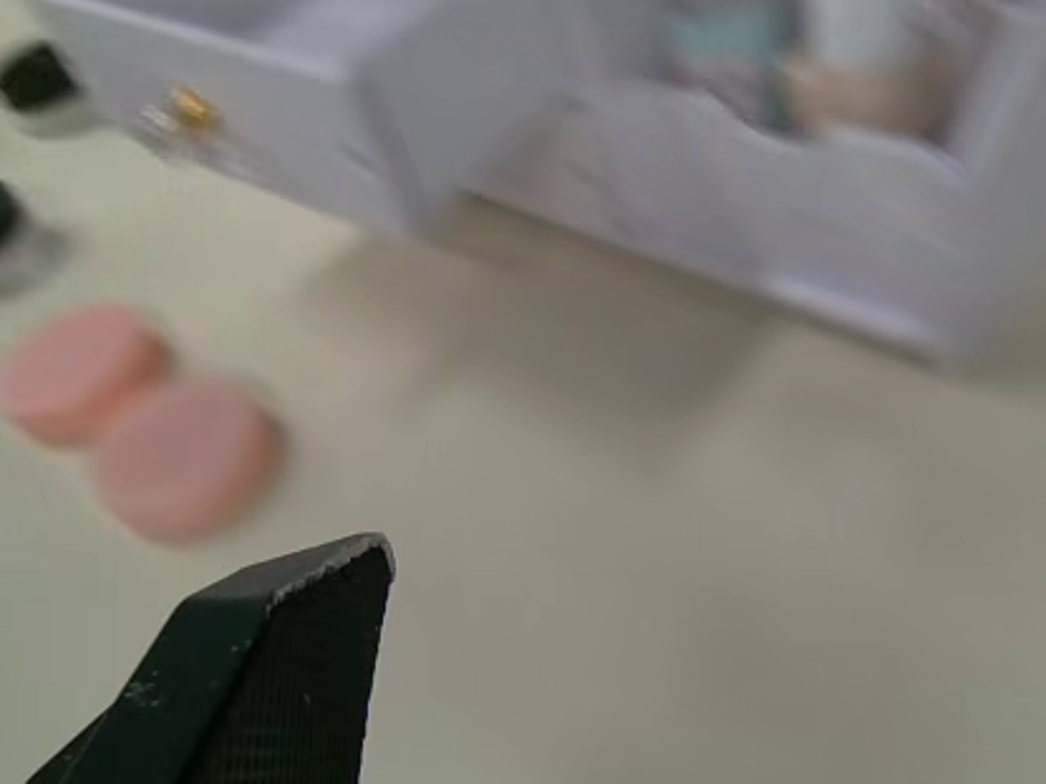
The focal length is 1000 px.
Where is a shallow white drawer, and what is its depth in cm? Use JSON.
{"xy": [344, 104], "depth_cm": 22.4}
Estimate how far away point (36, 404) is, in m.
0.33
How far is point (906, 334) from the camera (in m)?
0.27
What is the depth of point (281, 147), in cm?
25.3
